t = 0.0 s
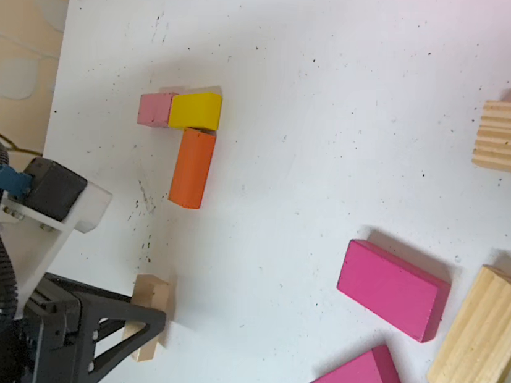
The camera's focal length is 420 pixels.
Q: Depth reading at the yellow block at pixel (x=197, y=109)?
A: 0.37 m.
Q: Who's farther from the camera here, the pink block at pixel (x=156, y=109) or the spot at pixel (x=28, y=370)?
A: The pink block at pixel (x=156, y=109).
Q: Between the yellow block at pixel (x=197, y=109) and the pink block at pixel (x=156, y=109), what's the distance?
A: 0.07 m.
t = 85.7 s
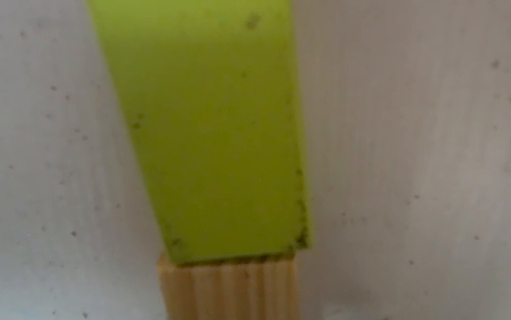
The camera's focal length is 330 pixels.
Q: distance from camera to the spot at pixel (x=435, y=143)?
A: 0.07 m.
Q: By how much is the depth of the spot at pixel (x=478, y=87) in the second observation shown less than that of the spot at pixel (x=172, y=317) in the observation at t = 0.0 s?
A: 0.31 m.
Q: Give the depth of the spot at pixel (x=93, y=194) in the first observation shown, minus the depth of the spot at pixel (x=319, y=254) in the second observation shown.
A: 0.25 m.
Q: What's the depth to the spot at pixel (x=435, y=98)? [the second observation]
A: 0.07 m.
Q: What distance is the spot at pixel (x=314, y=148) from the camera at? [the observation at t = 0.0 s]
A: 0.28 m.
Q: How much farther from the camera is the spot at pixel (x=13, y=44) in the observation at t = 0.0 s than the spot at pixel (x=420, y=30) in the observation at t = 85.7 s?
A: 0.71 m.
